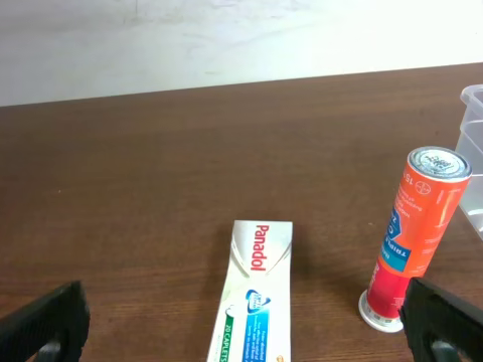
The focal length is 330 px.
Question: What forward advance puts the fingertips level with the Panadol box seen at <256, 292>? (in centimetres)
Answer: Something like 10.0 centimetres.

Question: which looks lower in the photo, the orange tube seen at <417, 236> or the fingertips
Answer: In the photo, the fingertips appear lower than the orange tube seen at <417, 236>.

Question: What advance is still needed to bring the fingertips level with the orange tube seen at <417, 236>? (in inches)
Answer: About 2.7 inches.

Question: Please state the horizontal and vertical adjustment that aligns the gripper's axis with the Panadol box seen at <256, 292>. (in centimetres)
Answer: Move 0.6 centimetres right and 9.7 centimetres down.

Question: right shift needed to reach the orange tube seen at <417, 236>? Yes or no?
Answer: yes

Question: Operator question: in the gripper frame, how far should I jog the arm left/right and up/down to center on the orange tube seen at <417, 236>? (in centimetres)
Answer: It's 8.8 centimetres right and 2.8 centimetres down.

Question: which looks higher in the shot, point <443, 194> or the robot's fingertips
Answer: In the shot, point <443, 194> appears higher than the robot's fingertips.

